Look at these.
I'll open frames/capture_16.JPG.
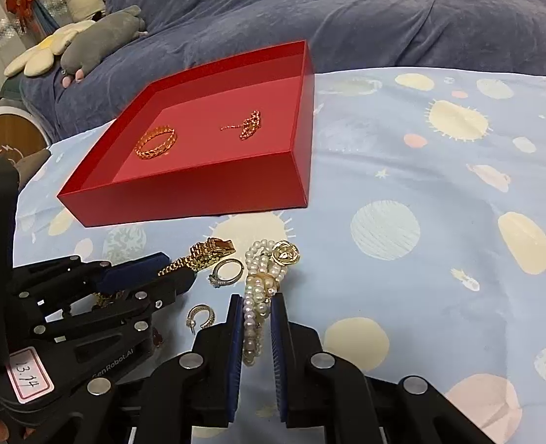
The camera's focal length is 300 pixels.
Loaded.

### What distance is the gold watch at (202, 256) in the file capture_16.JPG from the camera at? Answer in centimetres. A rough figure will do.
21 cm

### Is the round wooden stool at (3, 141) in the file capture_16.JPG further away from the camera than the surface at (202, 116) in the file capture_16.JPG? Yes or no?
yes

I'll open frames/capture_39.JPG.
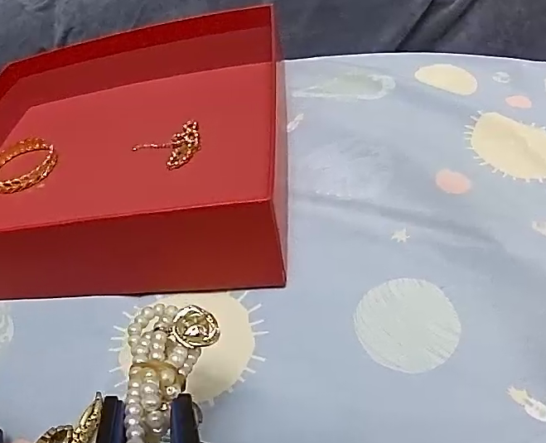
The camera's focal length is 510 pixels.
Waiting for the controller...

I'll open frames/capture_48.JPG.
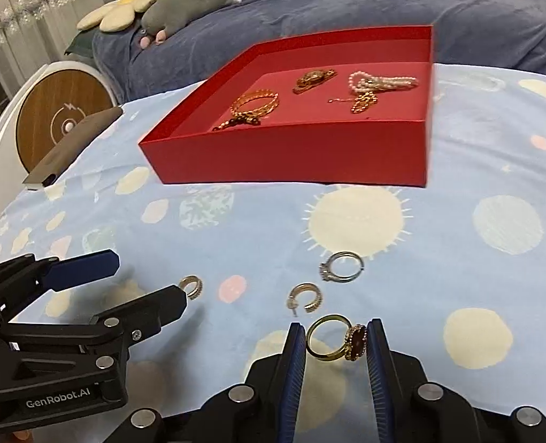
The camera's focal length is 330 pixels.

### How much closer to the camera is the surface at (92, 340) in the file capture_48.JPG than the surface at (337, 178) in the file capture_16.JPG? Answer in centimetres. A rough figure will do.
12 cm

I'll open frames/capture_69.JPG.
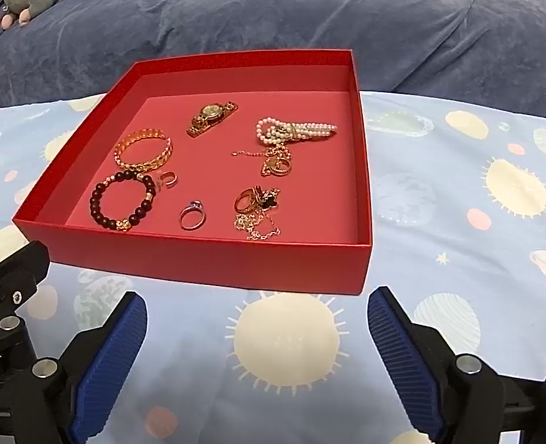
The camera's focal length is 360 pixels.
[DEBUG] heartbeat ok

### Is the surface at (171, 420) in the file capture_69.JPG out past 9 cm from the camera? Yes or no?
yes

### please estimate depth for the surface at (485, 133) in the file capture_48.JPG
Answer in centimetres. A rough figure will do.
22 cm

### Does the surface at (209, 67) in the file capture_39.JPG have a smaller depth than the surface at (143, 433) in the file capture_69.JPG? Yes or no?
no

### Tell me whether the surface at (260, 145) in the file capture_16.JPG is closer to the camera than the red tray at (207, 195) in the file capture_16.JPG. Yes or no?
no

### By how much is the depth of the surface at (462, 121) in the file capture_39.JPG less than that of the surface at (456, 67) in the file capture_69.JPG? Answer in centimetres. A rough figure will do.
35 cm

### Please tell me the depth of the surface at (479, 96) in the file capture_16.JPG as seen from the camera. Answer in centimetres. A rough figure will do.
26 cm

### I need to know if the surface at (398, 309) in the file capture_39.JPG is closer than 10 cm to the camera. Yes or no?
no

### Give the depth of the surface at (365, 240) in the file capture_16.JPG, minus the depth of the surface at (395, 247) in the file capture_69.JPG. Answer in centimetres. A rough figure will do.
-5 cm

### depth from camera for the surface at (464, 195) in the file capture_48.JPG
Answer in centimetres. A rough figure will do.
18 cm

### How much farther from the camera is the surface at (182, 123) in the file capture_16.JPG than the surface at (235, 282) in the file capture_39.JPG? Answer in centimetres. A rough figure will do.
14 cm

